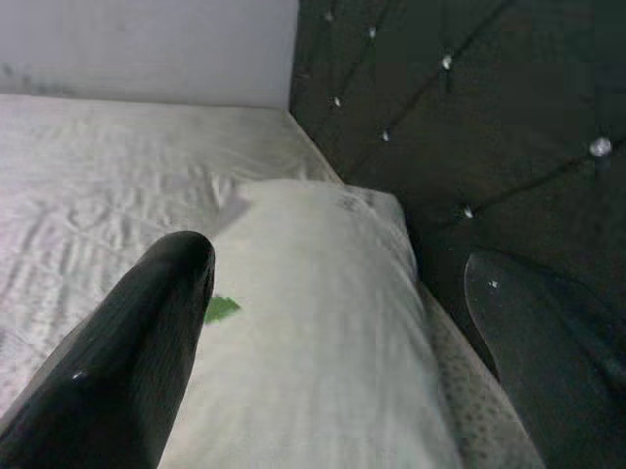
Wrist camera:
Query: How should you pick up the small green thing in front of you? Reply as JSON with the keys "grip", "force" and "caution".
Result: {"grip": "pinch it by its edges with the fingertips", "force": "light", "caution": "avoid catching the pale fabric underneath"}
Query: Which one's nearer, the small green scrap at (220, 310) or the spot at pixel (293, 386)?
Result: Looks like the spot at pixel (293, 386).
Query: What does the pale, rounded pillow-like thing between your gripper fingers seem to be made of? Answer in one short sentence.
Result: It seems to be made of soft fabric.
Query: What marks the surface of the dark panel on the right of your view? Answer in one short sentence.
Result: It has diagonal creases dotted with small shiny studs.
